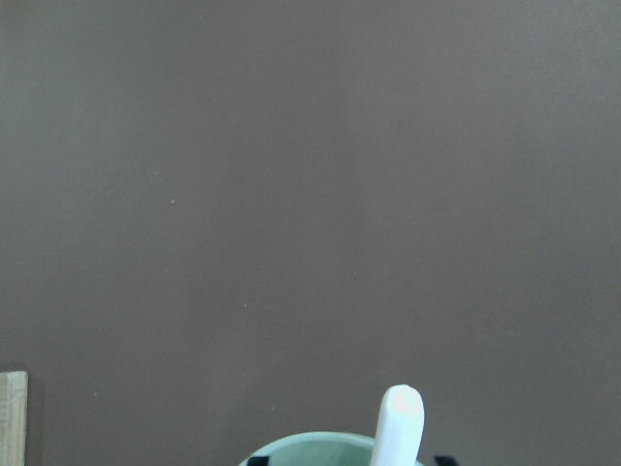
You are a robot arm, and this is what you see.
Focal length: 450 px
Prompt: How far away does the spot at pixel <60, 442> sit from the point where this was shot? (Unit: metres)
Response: 0.315

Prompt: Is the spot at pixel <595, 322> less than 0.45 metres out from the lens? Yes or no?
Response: Yes

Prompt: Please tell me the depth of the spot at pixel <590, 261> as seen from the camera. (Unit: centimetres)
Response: 21.9

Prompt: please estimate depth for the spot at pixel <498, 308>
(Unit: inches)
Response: 9.1

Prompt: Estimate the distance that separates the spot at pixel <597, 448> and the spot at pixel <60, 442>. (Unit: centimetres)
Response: 33.1

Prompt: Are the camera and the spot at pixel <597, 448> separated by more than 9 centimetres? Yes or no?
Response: Yes

